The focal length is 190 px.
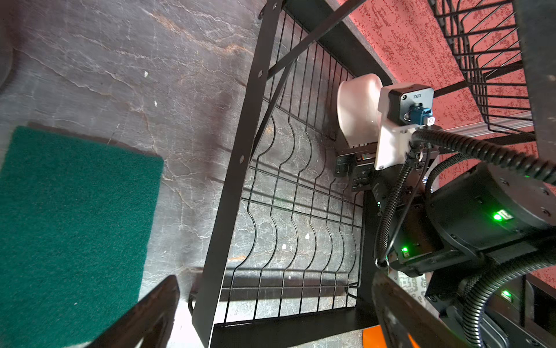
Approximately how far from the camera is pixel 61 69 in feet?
0.552

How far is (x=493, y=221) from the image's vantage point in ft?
0.480

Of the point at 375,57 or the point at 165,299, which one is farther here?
the point at 375,57

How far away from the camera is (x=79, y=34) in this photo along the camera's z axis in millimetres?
177

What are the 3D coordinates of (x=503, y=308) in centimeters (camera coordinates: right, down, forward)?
(19.5, 10.9, 16.7)

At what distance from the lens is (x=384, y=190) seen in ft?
0.794

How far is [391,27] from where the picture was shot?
1.576 feet

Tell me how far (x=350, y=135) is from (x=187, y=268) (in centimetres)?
28.0

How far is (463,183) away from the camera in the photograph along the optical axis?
6.47 inches

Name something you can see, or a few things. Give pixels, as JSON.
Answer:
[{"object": "coiled cable", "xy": [481, 151]}]

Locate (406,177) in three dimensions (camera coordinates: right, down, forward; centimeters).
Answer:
(14.8, 0.5, 22.1)

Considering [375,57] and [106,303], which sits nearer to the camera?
[106,303]

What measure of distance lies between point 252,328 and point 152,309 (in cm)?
18.1

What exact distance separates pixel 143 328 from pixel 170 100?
206 millimetres

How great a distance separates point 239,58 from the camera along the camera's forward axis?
27.1 centimetres

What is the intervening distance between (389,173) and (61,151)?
32.6 centimetres

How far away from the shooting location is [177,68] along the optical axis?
0.733ft

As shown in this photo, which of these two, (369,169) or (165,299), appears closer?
(165,299)
